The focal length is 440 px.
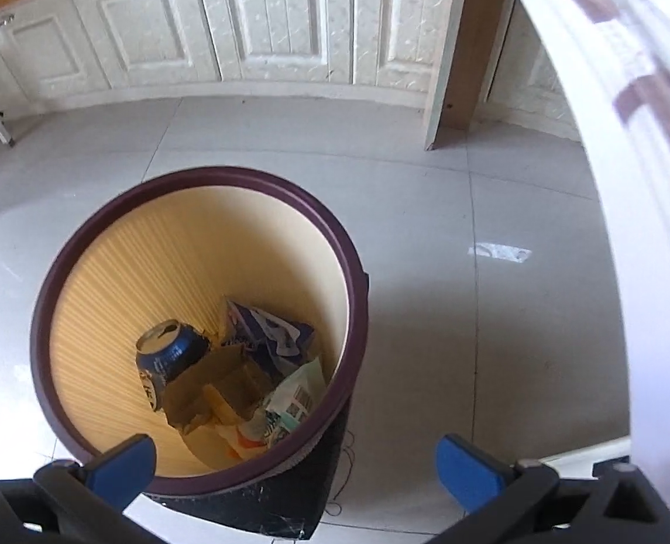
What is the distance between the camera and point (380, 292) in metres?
0.84

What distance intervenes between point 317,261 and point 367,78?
855mm

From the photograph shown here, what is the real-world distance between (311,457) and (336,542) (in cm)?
28.1

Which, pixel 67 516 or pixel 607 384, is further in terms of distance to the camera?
pixel 607 384

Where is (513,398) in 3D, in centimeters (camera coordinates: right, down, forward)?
(33.7, 22.4, 74.0)

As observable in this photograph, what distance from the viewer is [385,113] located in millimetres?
1091

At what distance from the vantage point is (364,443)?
703mm

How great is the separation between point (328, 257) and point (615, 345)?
0.79 m

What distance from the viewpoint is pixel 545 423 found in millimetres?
716

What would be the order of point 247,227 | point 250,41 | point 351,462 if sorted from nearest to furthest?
point 247,227
point 351,462
point 250,41

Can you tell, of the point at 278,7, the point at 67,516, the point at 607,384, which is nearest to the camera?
the point at 67,516

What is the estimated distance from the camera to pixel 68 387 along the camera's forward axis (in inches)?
10.76

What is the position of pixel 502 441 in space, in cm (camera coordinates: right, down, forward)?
(30.9, 29.4, 70.2)

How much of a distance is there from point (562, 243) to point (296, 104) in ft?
2.44

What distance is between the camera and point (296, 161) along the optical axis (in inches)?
39.61

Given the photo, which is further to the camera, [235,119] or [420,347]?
[235,119]

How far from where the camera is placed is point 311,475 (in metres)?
0.45

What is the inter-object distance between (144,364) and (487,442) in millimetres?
595

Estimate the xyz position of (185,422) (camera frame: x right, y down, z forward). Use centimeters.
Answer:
(-14.5, 14.4, 38.9)

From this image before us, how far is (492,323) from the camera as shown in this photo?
81.2 cm

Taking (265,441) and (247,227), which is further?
(265,441)

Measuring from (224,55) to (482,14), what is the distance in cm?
63.0

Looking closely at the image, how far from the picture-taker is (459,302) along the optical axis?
832 millimetres
